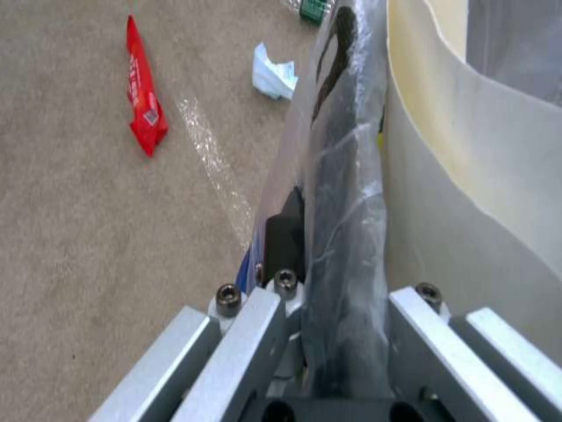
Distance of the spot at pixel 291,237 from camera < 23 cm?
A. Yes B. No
A
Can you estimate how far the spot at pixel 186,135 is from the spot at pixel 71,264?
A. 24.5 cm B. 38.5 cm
A
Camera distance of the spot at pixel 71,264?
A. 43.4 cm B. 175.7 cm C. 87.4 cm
A
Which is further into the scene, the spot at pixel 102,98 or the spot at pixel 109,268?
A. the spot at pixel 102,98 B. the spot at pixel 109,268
A
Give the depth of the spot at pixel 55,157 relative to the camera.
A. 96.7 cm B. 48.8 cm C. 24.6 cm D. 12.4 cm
B
